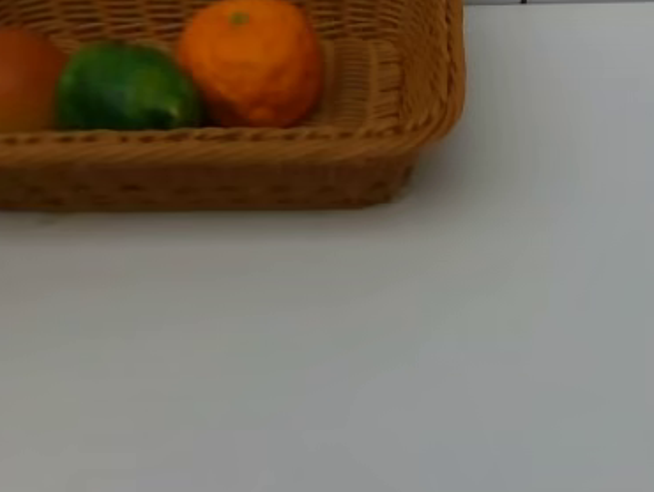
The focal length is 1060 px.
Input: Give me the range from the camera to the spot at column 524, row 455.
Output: 17.3 inches
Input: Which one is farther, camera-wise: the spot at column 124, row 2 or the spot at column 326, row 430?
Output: The spot at column 124, row 2
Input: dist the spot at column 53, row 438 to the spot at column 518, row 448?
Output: 7.9 inches
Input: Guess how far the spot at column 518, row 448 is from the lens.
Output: 17.4 inches
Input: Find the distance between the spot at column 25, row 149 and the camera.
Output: 19.8 inches
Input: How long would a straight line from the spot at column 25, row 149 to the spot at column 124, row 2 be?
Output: 7.3 inches
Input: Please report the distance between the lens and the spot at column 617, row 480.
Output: 16.7 inches
